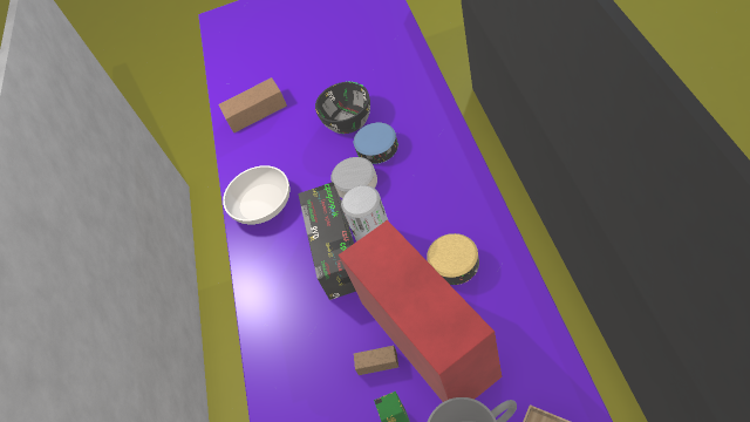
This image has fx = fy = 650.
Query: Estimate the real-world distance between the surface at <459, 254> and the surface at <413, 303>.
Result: 0.20 m
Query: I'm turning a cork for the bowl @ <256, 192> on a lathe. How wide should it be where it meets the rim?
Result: 0.13 m
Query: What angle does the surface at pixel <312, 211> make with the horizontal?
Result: 0 degrees
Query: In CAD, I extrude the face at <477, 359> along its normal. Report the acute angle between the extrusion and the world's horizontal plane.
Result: 0 degrees
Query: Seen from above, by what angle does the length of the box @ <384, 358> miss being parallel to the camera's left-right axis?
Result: 7 degrees
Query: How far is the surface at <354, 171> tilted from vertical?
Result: 90 degrees
